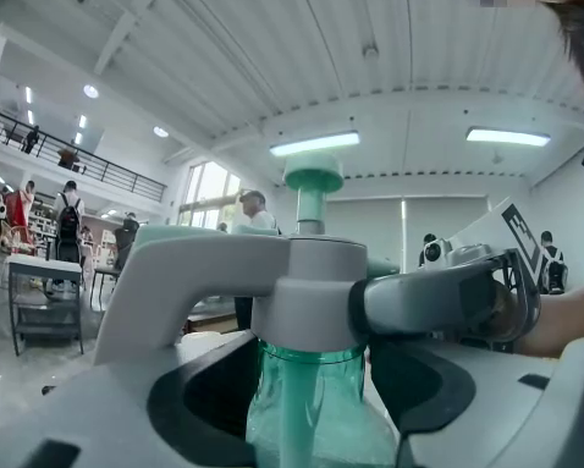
> i need the depth for the spot at [221, 157]
Reply in plain English.
2.9 m from the camera.
> What is the distance between the camera and the spot at [226, 304]? Reply in plain English.
I'd say 3.0 m.
> Can you measure the spot at [216, 324] to the spot at [226, 304]? Reply in plain English.
Roughly 0.5 m.
> The spot at [215, 323] is how far from the camera? Reply in plain English.
I'd estimate 2.5 m.
> Tell me the distance from the camera to the spot at [287, 148]. Reply in plain English.
About 2.3 m.
> i need the depth for the spot at [216, 324]
Reply in plain English.
About 2.5 m.
> Measure the straight-line distance from the spot at [215, 323] to the spot at [215, 153]. Reply in plain English.
About 2.6 m.
> Depth of the spot at [165, 115] from the viewer? Reply in plain English.
Roughly 2.0 m.
